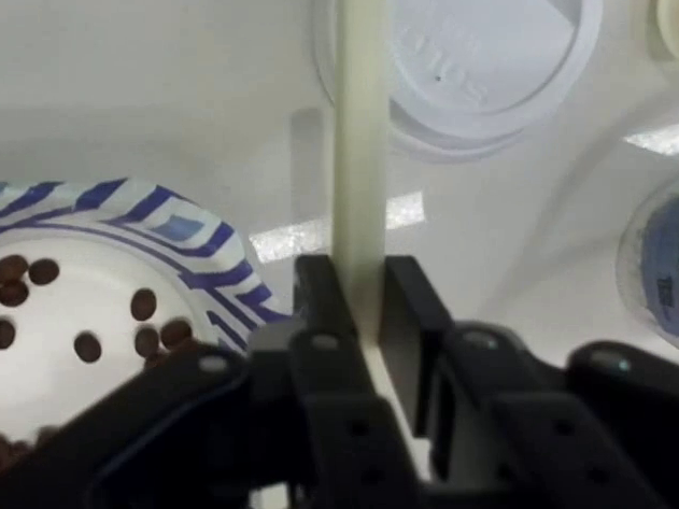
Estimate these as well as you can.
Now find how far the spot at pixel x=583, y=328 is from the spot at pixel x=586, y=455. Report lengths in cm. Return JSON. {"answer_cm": 21}
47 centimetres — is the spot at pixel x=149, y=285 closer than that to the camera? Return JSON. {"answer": true}
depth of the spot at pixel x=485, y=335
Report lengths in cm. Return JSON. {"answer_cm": 13}
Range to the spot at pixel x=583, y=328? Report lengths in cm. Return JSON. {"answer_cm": 30}
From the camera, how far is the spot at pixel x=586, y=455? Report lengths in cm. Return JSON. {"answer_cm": 10}
